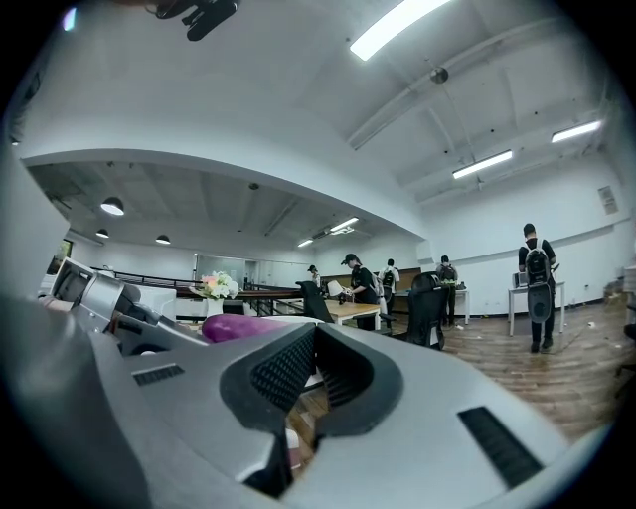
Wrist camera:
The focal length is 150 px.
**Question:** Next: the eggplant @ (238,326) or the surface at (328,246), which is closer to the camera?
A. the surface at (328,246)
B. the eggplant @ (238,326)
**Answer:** B. the eggplant @ (238,326)

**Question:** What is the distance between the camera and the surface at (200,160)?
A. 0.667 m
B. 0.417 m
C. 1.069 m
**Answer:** C. 1.069 m

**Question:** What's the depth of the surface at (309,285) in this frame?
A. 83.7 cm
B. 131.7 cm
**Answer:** B. 131.7 cm

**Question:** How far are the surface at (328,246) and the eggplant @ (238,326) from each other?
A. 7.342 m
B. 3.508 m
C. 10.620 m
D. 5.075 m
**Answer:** D. 5.075 m

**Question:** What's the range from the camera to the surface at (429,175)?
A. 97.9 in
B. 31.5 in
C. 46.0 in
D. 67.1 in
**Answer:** A. 97.9 in

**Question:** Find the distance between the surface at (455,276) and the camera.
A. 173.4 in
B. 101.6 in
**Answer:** B. 101.6 in

